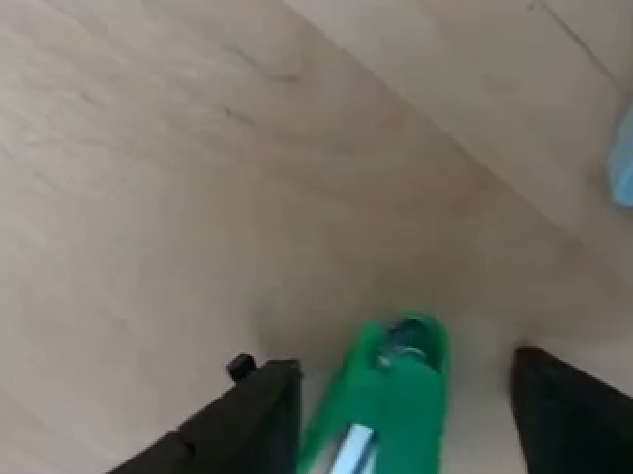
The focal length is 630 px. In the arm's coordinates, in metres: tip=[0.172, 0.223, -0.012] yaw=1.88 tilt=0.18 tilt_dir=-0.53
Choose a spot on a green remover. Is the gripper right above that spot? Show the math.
Green remover: pixel (384, 438)
Going straight down, the gripper lands at: (405, 374)
Error right in the image ≈ -0.003 m
Error up in the image ≈ -0.006 m
Image right, in the arm's axes = (cos(yaw), sin(yaw)) = (cos(1.88), sin(1.88)) = (-0.304, 0.953)
Image up, in the arm's axes = (-sin(yaw), cos(yaw)) = (-0.953, -0.304)
Move = error right × image right + error up × image up = -0.003 × (-0.304, 0.953) + (-0.006) × (-0.953, -0.304) = (0.007, -0.001) m
New position = tip + move = (0.172, 0.223) + (0.007, -0.001) = (0.179, 0.222) m
Length of the move = √(0.007² + (-0.001)²) = 0.007 m
Lined up (within 0.02 m)? 0.007 < 0.02, so yes
